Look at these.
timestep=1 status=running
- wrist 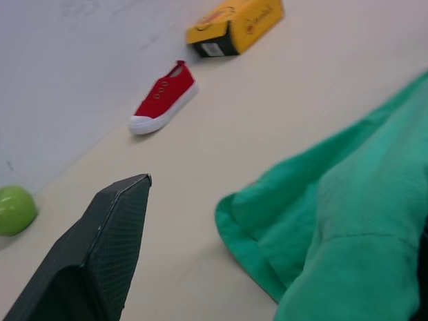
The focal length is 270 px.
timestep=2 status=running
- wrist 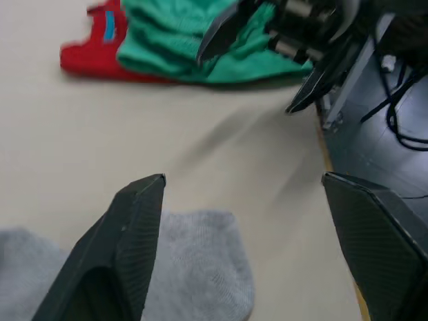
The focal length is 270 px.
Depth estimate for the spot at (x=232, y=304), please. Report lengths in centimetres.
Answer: about 15.1 cm
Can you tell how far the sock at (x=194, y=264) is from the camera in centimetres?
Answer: about 16.2 cm
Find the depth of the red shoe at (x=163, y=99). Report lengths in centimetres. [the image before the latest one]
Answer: about 49.8 cm
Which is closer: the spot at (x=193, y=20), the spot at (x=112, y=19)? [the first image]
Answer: the spot at (x=112, y=19)
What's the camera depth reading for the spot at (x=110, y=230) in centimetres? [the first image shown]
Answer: about 6.6 cm
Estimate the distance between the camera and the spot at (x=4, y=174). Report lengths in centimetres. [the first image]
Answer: about 43.9 cm
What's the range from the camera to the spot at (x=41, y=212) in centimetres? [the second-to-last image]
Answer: about 47.5 cm
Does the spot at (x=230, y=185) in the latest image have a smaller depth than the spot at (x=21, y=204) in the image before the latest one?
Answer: yep
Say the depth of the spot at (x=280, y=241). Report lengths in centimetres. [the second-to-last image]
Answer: about 19.0 cm
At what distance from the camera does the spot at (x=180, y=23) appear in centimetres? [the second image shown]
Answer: about 29.5 cm
